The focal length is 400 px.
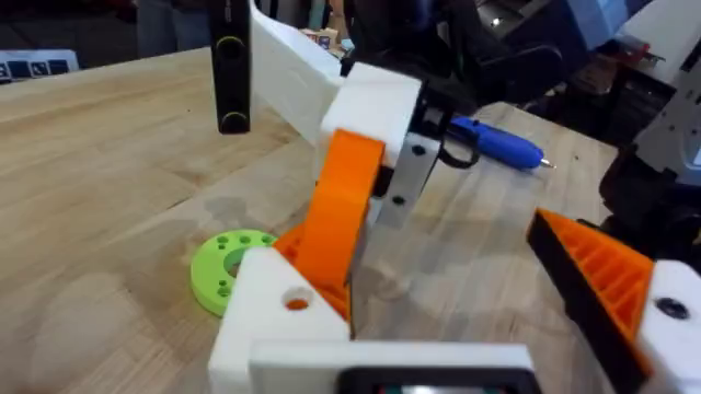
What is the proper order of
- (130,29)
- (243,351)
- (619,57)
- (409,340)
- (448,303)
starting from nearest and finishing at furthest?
(243,351) < (409,340) < (448,303) < (619,57) < (130,29)

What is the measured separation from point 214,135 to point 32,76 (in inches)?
46.19

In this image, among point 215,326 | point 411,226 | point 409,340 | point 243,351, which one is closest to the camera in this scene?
point 243,351

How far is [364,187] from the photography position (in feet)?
0.409

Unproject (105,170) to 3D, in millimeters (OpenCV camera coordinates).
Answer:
(-256, -33, 422)

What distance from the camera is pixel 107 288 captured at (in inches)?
12.30

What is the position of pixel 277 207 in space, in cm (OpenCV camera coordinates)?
(-7.6, 0.7, 43.7)

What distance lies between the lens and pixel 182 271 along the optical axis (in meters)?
0.341

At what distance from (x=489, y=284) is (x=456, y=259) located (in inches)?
1.64

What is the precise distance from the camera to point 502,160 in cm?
65.9

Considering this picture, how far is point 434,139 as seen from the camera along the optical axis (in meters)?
0.209

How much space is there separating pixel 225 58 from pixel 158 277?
18.5 centimetres

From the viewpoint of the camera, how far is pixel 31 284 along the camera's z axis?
0.989 feet

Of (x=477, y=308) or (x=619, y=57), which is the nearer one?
(x=477, y=308)

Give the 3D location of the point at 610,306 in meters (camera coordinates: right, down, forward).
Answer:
(0.077, 0.031, 0.117)

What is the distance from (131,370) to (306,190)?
261 mm

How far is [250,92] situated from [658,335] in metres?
0.289

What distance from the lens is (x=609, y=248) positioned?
0.431ft

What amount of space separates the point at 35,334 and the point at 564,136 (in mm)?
907

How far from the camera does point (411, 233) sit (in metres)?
0.458

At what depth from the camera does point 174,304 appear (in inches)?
12.37

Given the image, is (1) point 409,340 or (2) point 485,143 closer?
(1) point 409,340

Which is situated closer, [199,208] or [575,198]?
[199,208]
